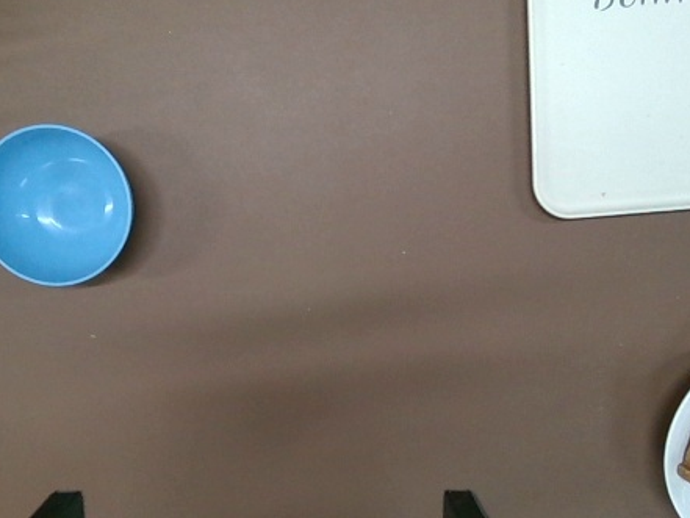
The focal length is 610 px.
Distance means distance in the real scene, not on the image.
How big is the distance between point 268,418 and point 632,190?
39.7 cm

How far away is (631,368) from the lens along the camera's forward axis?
1.926 ft

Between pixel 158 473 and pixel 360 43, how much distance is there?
17.56 inches

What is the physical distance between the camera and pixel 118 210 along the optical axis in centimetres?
52.9

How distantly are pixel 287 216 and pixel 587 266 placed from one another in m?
0.281

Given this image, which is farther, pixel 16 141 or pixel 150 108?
pixel 150 108

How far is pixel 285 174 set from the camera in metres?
0.549

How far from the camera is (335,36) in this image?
0.539m

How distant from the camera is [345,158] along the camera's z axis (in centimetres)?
55.1

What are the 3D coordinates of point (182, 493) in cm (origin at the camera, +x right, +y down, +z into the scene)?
(-16.0, 23.0, 57.8)

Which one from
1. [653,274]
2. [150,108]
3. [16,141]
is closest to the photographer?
[16,141]

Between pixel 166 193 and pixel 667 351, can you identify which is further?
pixel 667 351

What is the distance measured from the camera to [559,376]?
58.4 cm

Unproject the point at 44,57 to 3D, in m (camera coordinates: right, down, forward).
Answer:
(-0.269, -0.181, 0.526)

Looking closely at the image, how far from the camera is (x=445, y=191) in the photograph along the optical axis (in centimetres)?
55.9

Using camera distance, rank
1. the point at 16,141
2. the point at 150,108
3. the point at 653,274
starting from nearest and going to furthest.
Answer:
the point at 16,141, the point at 150,108, the point at 653,274

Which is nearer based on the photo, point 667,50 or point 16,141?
point 16,141

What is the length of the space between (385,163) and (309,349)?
0.186 meters

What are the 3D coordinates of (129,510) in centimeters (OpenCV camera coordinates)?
(-21.4, 24.9, 57.7)

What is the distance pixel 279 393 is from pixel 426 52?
33.9 cm

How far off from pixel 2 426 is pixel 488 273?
0.489 meters

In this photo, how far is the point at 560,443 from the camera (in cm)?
59.2

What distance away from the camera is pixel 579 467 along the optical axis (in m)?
0.596
